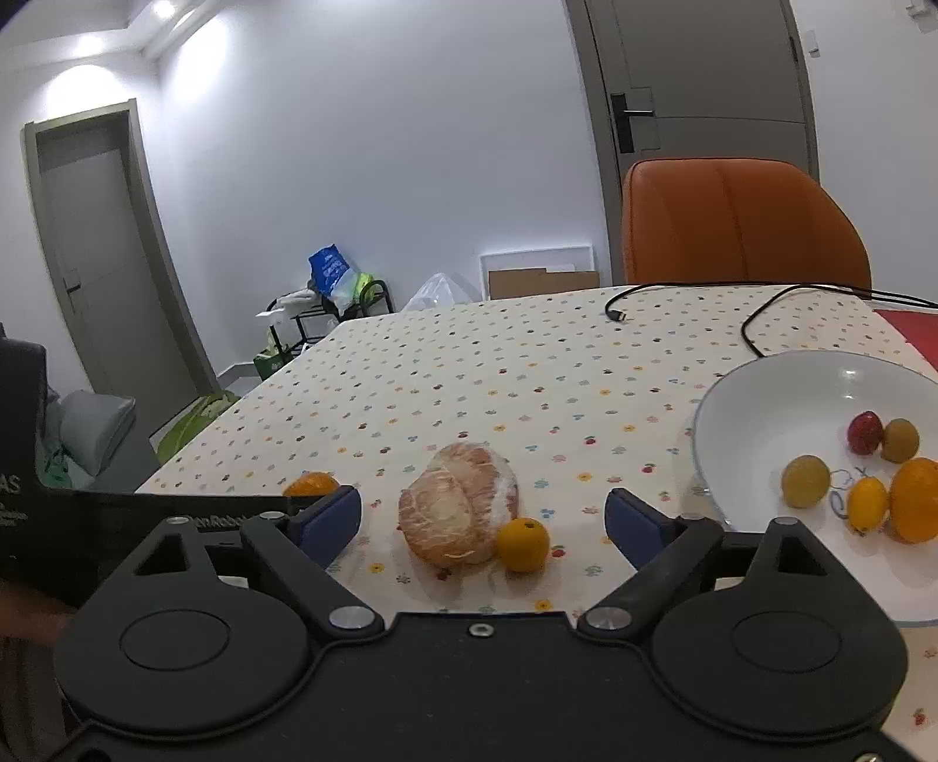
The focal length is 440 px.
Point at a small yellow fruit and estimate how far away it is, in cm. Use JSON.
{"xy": [522, 543], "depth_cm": 18.7}
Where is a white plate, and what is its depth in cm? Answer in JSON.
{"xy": [786, 405], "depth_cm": 22.3}
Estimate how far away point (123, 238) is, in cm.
179.5
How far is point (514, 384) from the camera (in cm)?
35.3
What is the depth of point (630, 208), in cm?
53.6
